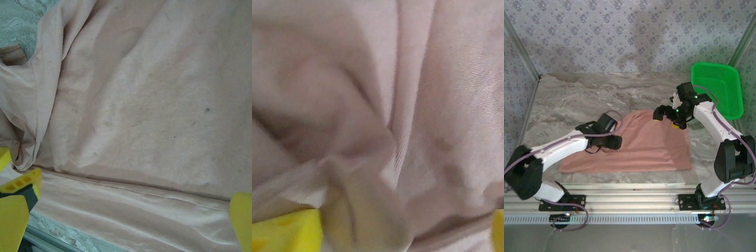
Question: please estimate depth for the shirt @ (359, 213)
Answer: 0.086 meters

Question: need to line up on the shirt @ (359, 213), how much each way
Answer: 0.015 meters to the left, 0.009 meters up

